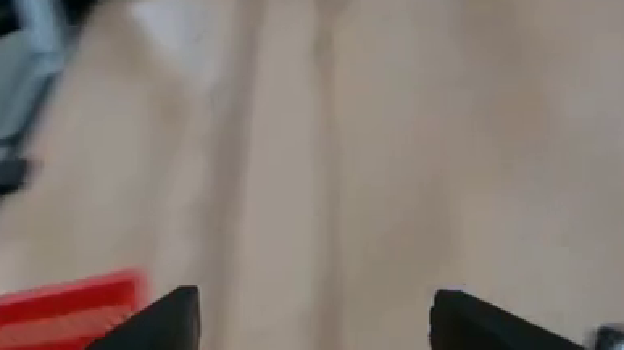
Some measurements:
Comparing point column 104, row 191 and point column 179, row 270, the more distant object is point column 104, row 191.
The scene depth at point column 586, row 213 is 7.3 inches.
Measured point to point, point column 270, row 129 and point column 586, row 213 are 5.7 inches apart.
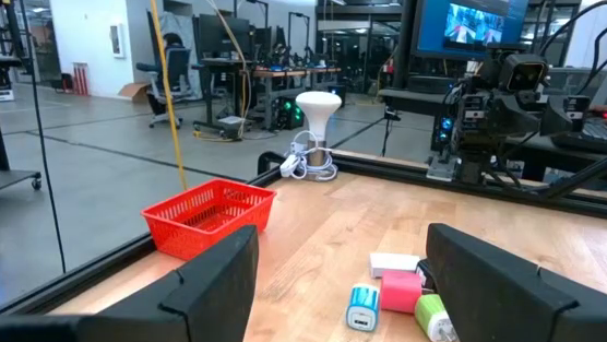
Comparing point column 67, row 203 and point column 500, row 146, the more distant object is point column 67, row 203.
The scene depth at point column 108, row 169 is 125.8 inches.
Measured point to point, point column 224, row 144 and point column 335, row 58 are 98.3 inches apart.
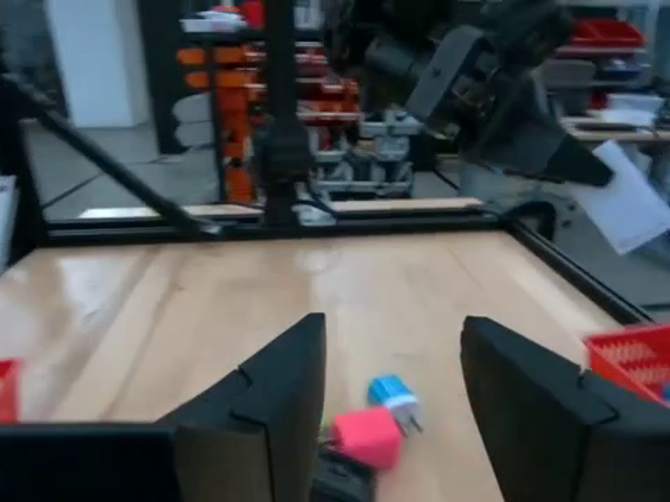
Comparing point column 538, row 56 and point column 532, row 292, the more distant object is point column 532, row 292.
The scene depth at point column 127, row 38 is 167.7 inches.
Measured point to point, point column 478, row 138 and point column 127, row 38 are 190.9 inches apart.
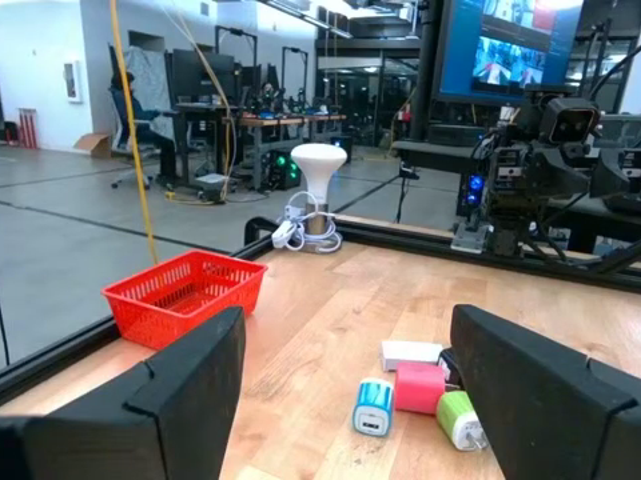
Comparing point column 86, row 220 and point column 343, row 316, the more distant object is point column 86, row 220.
The scene depth at point column 529, row 284 is 26.1 inches.
Measured point to point, point column 436, row 146 and point column 489, row 252 are 21.2 inches apart.
